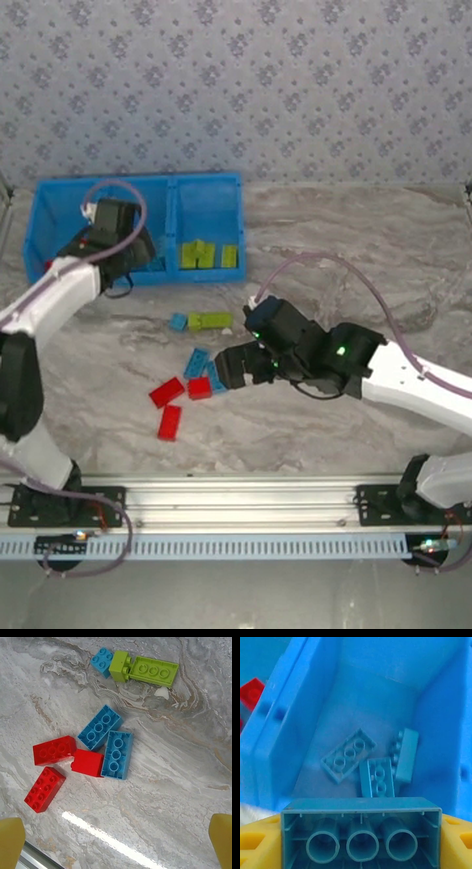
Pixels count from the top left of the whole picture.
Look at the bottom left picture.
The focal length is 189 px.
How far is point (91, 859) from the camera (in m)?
0.27
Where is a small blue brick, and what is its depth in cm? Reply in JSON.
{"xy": [102, 659], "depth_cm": 28.5}
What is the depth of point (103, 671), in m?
0.28
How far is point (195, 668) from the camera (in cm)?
26.4
